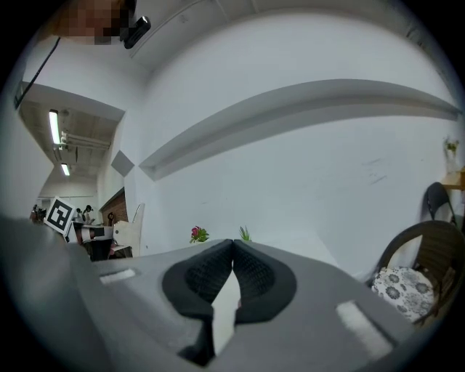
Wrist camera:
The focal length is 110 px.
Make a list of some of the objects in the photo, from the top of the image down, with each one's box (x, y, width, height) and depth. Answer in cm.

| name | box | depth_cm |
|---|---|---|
| green plant | [240, 226, 11, 15] | 52.9 |
| green plant | [190, 226, 19, 17] | 59.1 |

